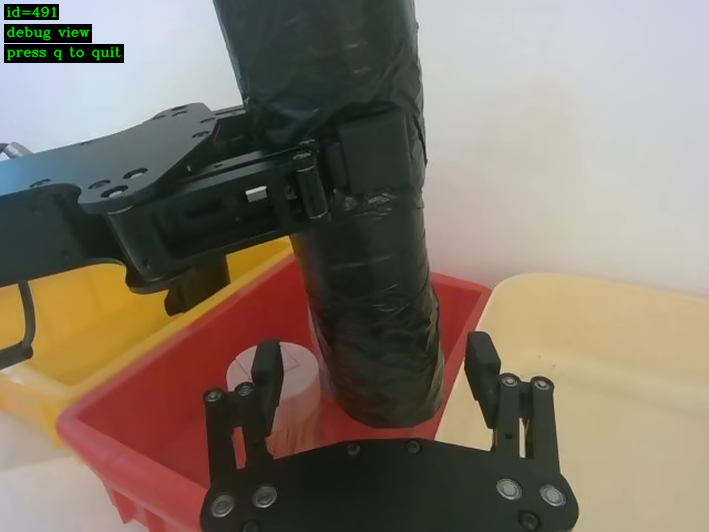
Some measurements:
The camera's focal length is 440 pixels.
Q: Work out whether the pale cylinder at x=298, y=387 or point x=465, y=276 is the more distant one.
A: point x=465, y=276
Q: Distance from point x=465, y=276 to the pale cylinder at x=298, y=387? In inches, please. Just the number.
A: 8.4
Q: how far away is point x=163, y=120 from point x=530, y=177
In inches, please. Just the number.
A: 10.5
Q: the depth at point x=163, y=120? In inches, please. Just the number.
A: 5.7
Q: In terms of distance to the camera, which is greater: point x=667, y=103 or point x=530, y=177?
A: point x=530, y=177
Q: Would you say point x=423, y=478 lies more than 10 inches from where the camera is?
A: nope
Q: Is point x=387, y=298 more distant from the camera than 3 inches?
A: yep
